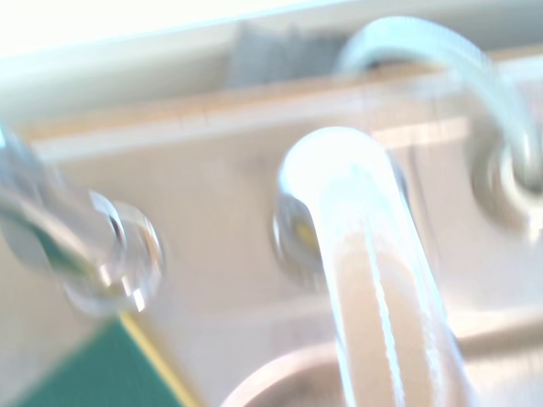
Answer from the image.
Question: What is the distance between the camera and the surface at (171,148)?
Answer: Somewhere near 49 centimeters.

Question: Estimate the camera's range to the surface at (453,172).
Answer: 49 centimeters or so.

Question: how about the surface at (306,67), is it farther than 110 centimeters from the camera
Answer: Nope.

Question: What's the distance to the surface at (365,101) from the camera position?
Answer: I'd say 50 centimeters.

